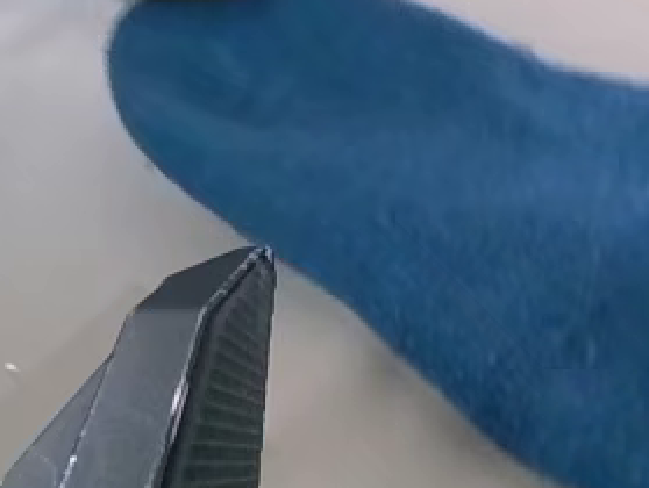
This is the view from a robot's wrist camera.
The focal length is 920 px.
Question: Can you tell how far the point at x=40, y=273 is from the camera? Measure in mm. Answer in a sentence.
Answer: Measured from the camera, the point at x=40, y=273 is 227 mm away.

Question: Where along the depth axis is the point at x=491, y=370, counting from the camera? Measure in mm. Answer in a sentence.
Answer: The camera sees the point at x=491, y=370 at a depth of 177 mm.

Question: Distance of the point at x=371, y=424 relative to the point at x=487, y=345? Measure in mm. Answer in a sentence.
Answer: The actual distance between the point at x=487, y=345 and the point at x=371, y=424 is close to 27 mm.

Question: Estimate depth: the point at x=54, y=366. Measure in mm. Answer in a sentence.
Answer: Along the camera's viewing axis, the point at x=54, y=366 is 212 mm out.

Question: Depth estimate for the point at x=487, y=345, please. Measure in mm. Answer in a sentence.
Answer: From the look of it, the point at x=487, y=345 is 180 mm from the camera.

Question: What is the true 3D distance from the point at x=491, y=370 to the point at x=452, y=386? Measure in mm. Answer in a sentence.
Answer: The direct distance between the point at x=491, y=370 and the point at x=452, y=386 works out to 8 mm.

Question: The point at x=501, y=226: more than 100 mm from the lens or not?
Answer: Yes

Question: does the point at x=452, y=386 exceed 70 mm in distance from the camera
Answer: Yes

